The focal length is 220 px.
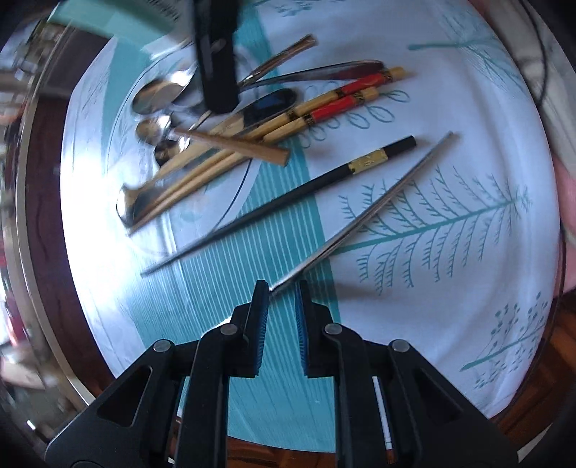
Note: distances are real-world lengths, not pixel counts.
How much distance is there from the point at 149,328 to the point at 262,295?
0.152 metres

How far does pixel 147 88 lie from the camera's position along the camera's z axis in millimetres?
137

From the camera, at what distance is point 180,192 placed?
13.1 centimetres

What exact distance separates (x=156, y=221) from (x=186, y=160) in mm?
53

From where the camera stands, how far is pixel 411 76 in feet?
0.276

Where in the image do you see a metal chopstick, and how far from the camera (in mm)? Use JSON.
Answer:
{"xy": [364, 220], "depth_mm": 102}

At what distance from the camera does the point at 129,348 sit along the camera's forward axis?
0.639 ft

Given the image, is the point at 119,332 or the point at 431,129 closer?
the point at 431,129

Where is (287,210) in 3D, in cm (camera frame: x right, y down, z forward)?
(0.2, -0.8, 11.5)

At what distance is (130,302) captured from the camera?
0.572ft

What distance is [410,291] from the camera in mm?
98

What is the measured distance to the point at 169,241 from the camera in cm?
14.4

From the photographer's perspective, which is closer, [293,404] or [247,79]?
[247,79]

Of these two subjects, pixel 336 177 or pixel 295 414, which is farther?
pixel 295 414

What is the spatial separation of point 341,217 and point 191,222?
0.093 meters

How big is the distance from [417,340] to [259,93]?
17.0 centimetres

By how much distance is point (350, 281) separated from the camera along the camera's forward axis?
107mm

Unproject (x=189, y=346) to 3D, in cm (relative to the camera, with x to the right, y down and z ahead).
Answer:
(-3.6, 4.7, 7.1)
